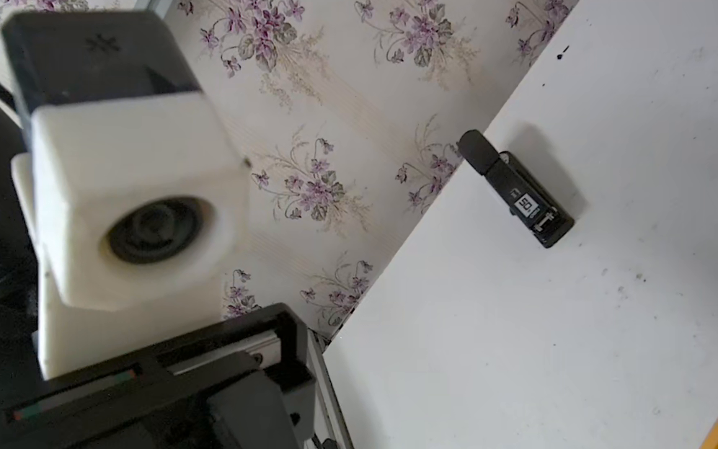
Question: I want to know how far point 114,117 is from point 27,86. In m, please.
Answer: 0.015

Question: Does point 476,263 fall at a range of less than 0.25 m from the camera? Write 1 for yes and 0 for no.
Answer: 0

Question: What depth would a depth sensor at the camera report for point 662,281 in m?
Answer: 0.361

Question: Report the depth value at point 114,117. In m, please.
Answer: 0.079

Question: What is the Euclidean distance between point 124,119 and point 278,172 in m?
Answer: 0.575

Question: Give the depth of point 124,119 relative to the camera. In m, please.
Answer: 0.080

